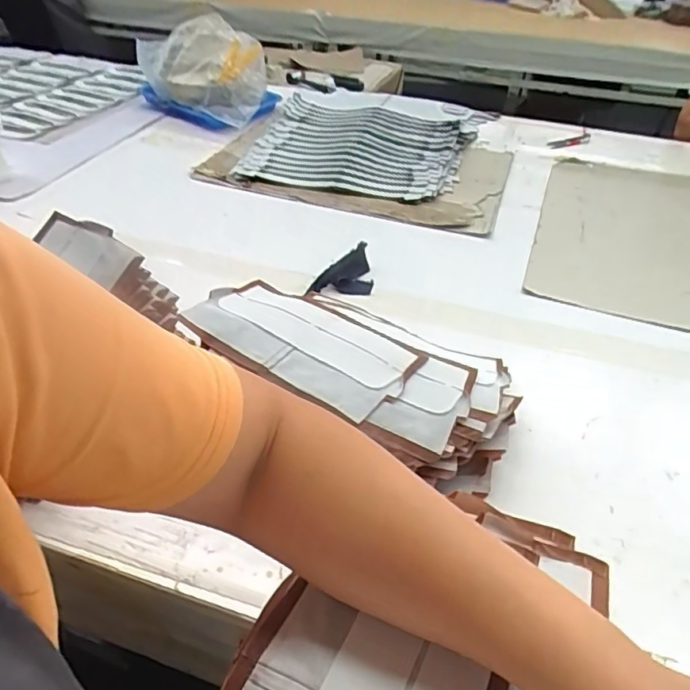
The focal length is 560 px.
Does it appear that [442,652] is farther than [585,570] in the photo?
No

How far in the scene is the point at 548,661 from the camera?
0.772 ft

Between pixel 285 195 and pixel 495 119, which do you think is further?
pixel 495 119

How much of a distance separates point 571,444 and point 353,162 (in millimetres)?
664

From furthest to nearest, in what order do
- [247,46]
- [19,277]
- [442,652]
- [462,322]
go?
1. [247,46]
2. [462,322]
3. [442,652]
4. [19,277]

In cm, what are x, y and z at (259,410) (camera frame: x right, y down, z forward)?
(-4.6, 3.5, 30.3)

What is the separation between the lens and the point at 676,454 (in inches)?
21.62

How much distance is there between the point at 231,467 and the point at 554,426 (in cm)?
40.3

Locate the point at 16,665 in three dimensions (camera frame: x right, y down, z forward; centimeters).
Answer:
(-11.4, 11.1, 19.3)

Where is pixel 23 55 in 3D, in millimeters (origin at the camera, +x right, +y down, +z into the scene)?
(-831, -747, 1443)

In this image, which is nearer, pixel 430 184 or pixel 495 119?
pixel 430 184

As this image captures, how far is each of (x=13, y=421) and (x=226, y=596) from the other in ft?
0.96

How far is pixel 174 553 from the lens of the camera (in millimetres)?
458

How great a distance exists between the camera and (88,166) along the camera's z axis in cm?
113.2

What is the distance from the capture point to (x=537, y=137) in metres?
1.12

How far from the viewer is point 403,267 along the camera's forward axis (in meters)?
0.91

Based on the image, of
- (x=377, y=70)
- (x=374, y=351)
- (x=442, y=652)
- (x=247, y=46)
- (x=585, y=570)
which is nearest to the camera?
(x=442, y=652)

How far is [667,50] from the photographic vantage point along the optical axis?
4.731 ft

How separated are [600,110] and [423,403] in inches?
74.01

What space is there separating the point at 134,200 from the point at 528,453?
2.834 feet

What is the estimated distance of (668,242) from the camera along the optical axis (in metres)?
0.89

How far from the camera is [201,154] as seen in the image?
1.06m

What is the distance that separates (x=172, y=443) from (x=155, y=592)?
255 mm
